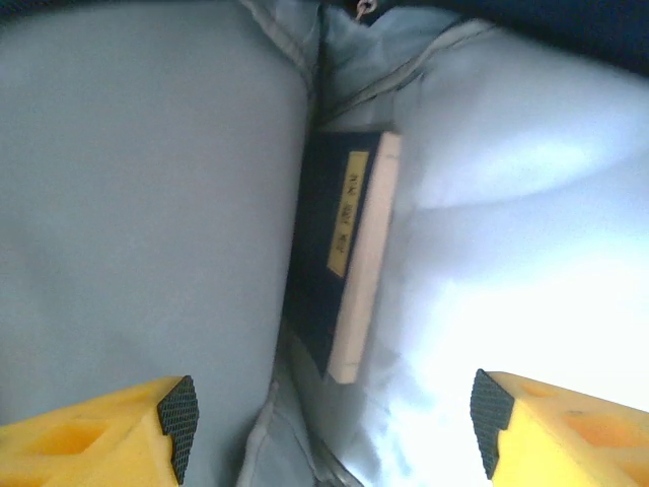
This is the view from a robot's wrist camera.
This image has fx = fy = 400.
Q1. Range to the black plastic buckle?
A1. No black plastic buckle in view

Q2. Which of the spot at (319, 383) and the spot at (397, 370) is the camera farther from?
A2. The spot at (319, 383)

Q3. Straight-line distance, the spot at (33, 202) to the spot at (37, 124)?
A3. 1.2 inches

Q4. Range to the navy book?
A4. 10.5 inches

